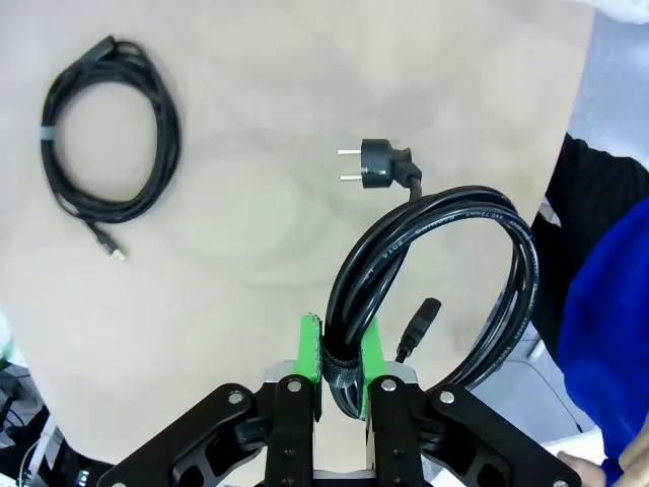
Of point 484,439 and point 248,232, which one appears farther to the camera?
point 248,232

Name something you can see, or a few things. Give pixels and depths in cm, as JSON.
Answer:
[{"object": "coil", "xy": [106, 142], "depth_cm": 26.6}, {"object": "plug", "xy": [374, 167], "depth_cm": 24.2}]

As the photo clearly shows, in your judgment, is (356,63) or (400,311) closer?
(356,63)

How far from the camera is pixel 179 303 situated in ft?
1.147

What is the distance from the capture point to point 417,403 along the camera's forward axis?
0.346 feet

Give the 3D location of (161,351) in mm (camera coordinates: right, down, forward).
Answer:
(-185, 113, 382)

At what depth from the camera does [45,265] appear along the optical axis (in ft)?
1.049

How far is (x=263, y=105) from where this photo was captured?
265mm

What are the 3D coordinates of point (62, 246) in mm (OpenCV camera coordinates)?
(-266, -6, 310)

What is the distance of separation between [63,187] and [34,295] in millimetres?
171

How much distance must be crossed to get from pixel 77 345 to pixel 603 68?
1.733 metres

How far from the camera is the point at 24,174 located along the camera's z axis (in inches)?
10.64

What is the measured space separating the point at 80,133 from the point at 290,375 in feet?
0.929

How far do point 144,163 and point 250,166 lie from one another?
92 mm

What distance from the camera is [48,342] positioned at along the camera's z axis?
0.375 meters

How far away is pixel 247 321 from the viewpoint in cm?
36.4

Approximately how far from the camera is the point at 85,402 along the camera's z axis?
43.4 centimetres
